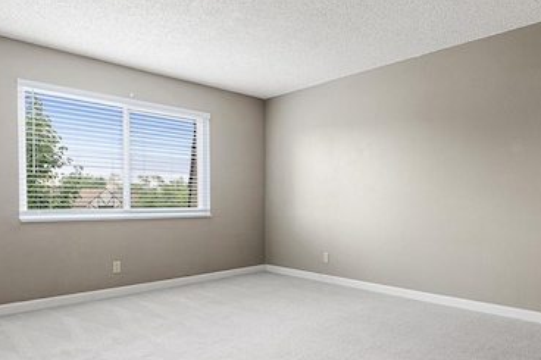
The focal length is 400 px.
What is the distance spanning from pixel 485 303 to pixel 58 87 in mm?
4645

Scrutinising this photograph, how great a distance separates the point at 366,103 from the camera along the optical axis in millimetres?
4618

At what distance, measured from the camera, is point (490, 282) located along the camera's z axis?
10.9 feet

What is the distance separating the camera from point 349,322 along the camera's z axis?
10.7 feet

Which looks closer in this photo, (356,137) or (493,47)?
(493,47)

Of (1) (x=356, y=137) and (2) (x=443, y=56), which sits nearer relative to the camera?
(2) (x=443, y=56)

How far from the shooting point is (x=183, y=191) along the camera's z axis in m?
5.39

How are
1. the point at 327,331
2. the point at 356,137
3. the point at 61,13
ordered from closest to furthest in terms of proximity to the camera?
the point at 327,331 → the point at 61,13 → the point at 356,137

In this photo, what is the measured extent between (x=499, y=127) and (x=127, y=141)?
3975mm

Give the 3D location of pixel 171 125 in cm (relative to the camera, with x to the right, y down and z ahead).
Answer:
(-117, -65, 535)

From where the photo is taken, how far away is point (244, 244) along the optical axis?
5.75m

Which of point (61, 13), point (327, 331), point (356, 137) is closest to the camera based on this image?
point (327, 331)

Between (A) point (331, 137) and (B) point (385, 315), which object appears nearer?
(B) point (385, 315)

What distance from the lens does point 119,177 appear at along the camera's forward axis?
192 inches

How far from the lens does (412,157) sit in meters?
4.09

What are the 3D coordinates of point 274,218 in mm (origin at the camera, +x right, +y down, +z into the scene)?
(91, 567, 5830)

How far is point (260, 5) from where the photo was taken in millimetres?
3202

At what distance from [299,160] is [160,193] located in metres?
1.79

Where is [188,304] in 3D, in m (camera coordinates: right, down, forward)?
(-0.78, 1.25, 4.08)

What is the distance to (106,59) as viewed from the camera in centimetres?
470

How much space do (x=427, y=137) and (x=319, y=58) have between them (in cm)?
139

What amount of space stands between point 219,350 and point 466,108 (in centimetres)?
305

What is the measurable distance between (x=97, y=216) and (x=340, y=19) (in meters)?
3.18
